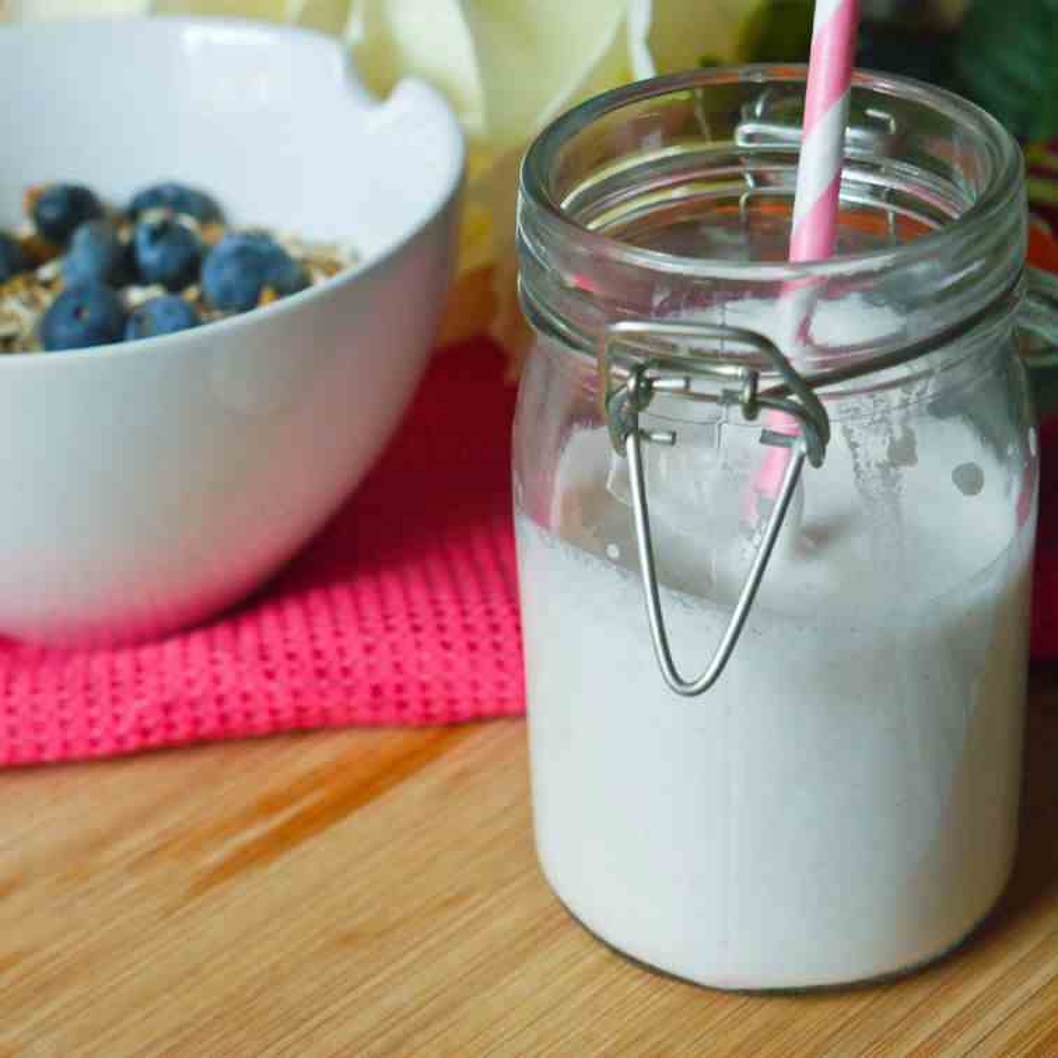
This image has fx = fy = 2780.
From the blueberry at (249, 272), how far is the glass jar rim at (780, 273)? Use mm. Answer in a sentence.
The glass jar rim at (780, 273) lies at a distance from the blueberry at (249, 272) of about 171mm.
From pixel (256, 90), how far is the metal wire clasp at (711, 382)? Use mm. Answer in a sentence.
The metal wire clasp at (711, 382) lies at a distance from pixel (256, 90) of about 196mm.
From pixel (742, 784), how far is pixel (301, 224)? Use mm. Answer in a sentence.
Pixel (301, 224) lies at a distance from pixel (742, 784) of about 194mm.
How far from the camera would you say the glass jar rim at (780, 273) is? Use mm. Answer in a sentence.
The camera depth at the glass jar rim at (780, 273) is 369mm.
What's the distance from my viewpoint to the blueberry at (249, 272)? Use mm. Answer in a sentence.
The range from the camera to the blueberry at (249, 272) is 516mm.
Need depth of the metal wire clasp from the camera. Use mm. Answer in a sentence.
From the lens, the metal wire clasp is about 387mm away.
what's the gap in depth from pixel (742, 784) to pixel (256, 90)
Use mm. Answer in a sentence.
Seen from the camera, pixel (256, 90) lies further off than pixel (742, 784) by about 144mm.
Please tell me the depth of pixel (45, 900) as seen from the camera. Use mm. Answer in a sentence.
The picture puts pixel (45, 900) at a depth of 461mm.
